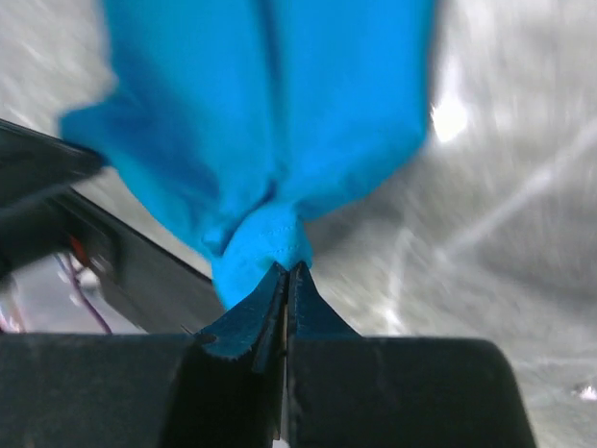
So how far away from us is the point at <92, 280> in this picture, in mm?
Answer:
421 millimeters
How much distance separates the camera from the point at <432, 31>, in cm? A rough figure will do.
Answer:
13 centimeters
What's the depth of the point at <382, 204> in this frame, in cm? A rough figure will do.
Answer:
17 centimeters
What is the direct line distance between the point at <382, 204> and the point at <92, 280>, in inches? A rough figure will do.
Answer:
15 inches
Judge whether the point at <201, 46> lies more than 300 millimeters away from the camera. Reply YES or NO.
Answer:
NO
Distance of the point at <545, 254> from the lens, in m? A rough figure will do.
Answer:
0.14 meters
